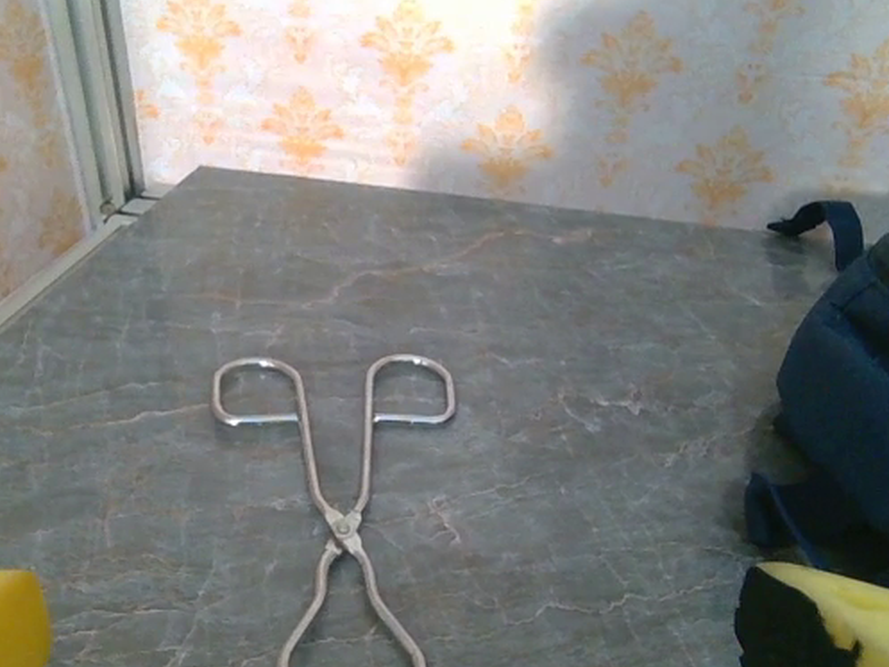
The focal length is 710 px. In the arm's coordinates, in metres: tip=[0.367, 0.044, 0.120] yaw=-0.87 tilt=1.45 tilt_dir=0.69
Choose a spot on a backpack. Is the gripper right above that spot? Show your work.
Backpack: at (870, 371)
Spot straight below the gripper: below the image
Offset right in the image ≈ 0.172 m
Offset up in the image ≈ 0.140 m
Image right, in the arm's axes = (cos(yaw), sin(yaw)) = (cos(-0.87), sin(-0.87)) = (0.645, -0.764)
Image up, in the arm's axes = (-sin(yaw), cos(yaw)) = (0.764, 0.645)
Move = offset right * image right + offset up * image up = 0.172 * (0.645, -0.764) + 0.140 * (0.764, 0.645) = (0.218, -0.041) m
Target = tip + move = (0.367, 0.044) + (0.218, -0.041) = (0.585, 0.003) m
Distance to move = sqrt(0.218^2 + (-0.041)^2) = 0.222 m
Lined up (within 0.02 m)? 0.222 >= 0.02, so no
